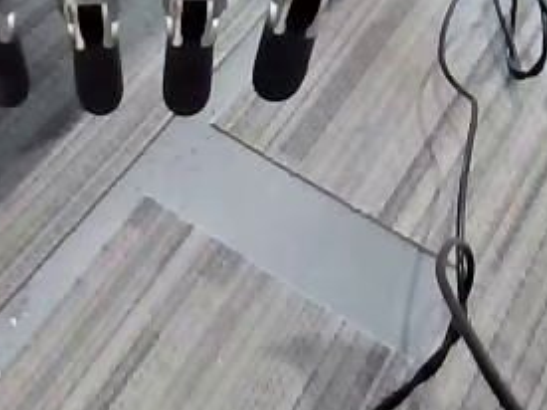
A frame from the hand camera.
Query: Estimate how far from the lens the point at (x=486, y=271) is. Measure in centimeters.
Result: 65
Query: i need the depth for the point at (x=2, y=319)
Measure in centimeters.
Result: 53
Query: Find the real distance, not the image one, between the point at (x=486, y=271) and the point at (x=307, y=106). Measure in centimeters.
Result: 25
